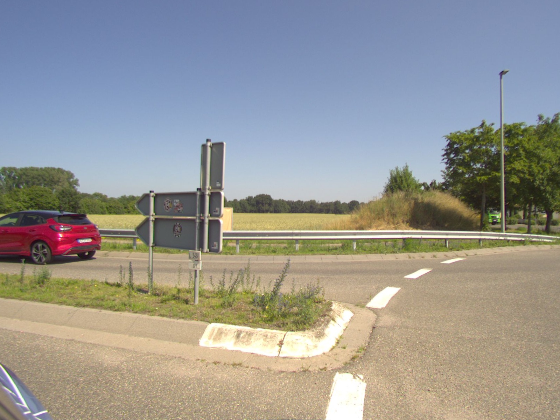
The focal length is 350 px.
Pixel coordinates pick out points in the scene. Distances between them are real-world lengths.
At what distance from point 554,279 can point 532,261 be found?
148 inches

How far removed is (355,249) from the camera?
501 inches

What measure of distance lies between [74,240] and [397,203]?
21146 mm

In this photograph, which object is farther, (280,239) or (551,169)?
(551,169)

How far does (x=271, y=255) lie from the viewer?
438 inches

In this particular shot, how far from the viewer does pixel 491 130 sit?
71.6ft

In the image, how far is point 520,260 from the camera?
1088 cm

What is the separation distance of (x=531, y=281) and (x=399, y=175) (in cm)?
3828

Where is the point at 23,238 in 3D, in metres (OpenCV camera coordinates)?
(-7.34, 0.80, 10.23)

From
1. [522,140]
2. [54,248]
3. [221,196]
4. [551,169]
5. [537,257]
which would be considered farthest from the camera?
[551,169]

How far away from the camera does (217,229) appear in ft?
15.4

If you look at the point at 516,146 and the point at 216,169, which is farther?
the point at 516,146

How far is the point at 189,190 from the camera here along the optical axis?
4.79 meters

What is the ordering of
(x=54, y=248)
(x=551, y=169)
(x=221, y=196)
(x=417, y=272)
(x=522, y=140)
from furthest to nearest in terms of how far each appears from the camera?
(x=551, y=169) → (x=522, y=140) → (x=54, y=248) → (x=417, y=272) → (x=221, y=196)

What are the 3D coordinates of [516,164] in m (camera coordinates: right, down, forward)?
(14.80, -2.77, 21.47)

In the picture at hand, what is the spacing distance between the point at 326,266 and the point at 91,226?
6.78 metres

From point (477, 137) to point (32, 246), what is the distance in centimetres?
2400

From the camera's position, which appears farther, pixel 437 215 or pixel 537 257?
pixel 437 215

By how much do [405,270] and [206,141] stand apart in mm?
6497

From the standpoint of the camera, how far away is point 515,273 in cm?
818

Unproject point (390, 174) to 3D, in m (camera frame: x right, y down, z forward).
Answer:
(14.15, -4.44, 44.49)

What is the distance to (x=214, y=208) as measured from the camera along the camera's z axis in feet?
15.5

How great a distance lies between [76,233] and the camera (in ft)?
32.4
